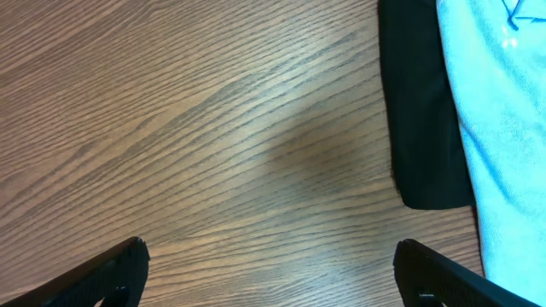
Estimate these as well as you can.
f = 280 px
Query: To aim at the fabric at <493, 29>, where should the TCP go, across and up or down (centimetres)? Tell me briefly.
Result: Translate 16.1 centimetres to the right and 7.0 centimetres up.
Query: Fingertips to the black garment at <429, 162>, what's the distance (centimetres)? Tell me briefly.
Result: approx 17.9 centimetres
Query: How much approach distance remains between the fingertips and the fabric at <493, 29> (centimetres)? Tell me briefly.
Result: 14.7 centimetres from the fingertips.
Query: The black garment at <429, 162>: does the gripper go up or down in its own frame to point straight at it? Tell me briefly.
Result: Go down.
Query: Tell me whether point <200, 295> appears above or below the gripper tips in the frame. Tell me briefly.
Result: In the frame, point <200, 295> is below the gripper tips.
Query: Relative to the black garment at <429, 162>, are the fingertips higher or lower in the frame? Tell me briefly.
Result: The fingertips are lower in the frame.
